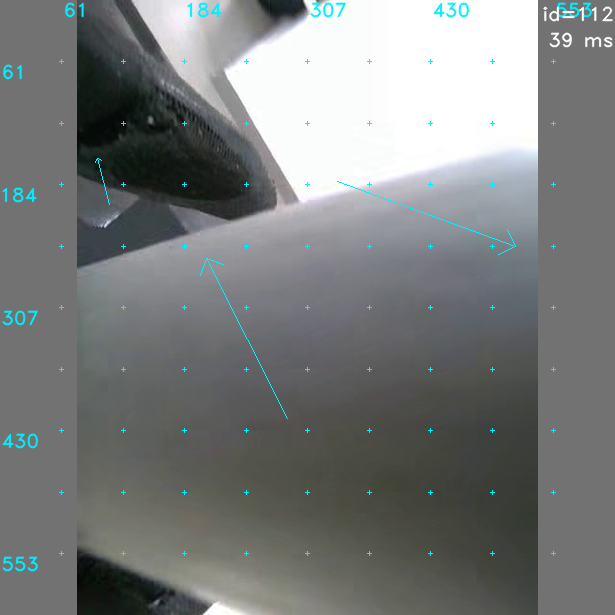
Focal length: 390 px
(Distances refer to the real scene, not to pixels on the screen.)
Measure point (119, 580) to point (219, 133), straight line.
7.5 cm
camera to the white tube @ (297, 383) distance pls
4.2 cm
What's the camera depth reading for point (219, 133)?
6.6 cm
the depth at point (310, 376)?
4.1 cm
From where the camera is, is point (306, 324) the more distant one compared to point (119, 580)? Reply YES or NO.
NO
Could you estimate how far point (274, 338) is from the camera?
4.3 cm
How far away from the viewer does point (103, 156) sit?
6.3 cm
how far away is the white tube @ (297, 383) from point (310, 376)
0.2 cm
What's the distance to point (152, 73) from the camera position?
5.8 cm
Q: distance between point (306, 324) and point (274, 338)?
0.4 cm
